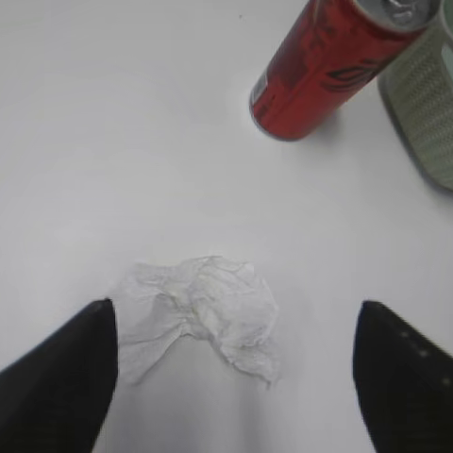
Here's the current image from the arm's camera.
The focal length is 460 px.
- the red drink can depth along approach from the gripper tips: 14 centimetres
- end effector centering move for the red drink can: right by 5 centimetres and up by 7 centimetres
